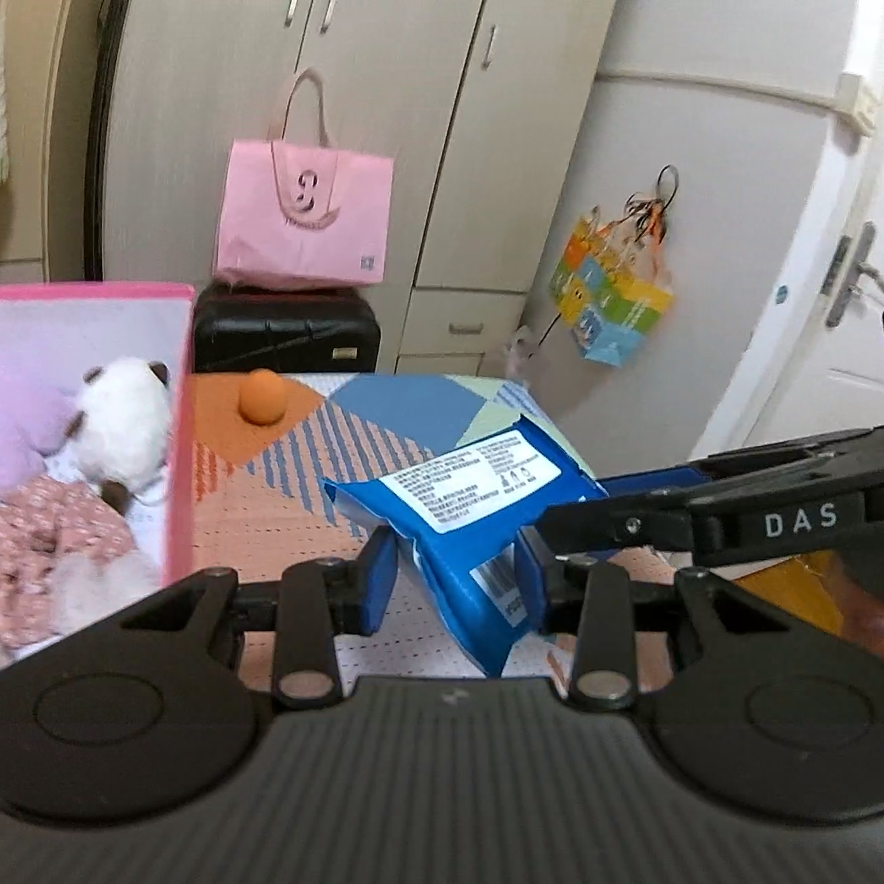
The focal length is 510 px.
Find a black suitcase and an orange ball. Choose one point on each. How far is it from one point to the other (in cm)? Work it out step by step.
Black suitcase: pixel (285, 336), depth ≈ 86.9 cm
Orange ball: pixel (261, 398), depth ≈ 38.1 cm
Gap in the image plane ≈ 19.9 cm
Depth gap = 86.9 − 38.1 = 48.8 cm
Total distance = √(gap in the image plane² + depth gap²) = √(19.9² + 48.8²) = 52.7 cm
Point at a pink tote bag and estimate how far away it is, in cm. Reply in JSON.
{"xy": [305, 217], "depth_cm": 85.8}
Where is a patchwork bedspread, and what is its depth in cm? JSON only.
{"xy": [309, 468], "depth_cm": 36.7}
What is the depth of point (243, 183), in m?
0.795
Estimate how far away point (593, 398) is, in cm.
116.6
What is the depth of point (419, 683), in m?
0.060
